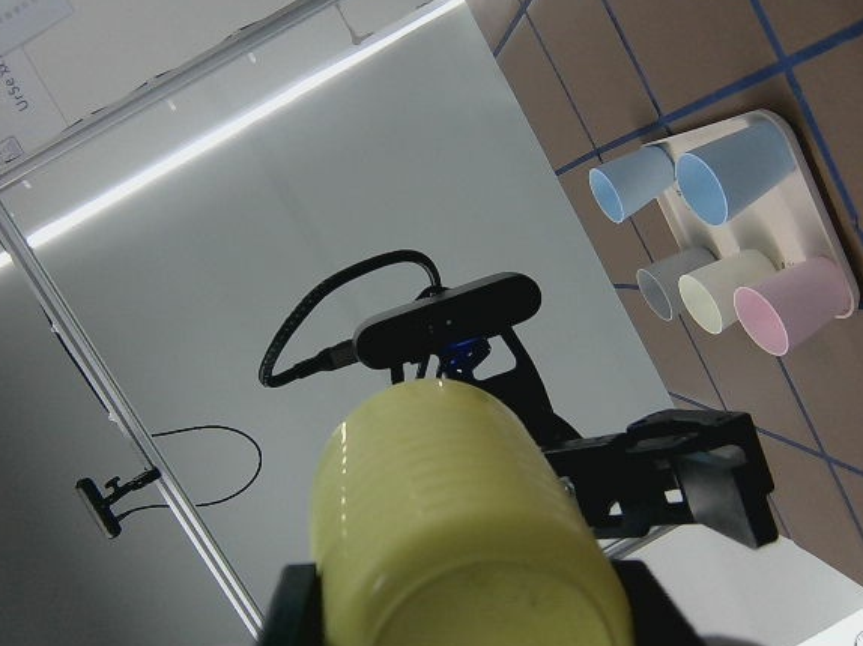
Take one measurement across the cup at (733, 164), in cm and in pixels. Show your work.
True size: about 6.6 cm
Edge pixels: (722, 137), (750, 203)
Size in the image = sqrt((750 - 722)^2 + (203 - 137)^2) = 72 px
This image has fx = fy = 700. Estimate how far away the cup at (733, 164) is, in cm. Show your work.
Distance = focal length * true size / size in the image = 700 * 6.6 / 72 = 64.2 cm
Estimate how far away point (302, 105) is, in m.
2.265
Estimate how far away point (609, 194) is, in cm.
88.4
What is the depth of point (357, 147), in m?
2.302
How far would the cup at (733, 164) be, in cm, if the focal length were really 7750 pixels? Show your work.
Distance = focal length * true size / size in the image = 7750 * 6.6 / 72 = 710.4 cm
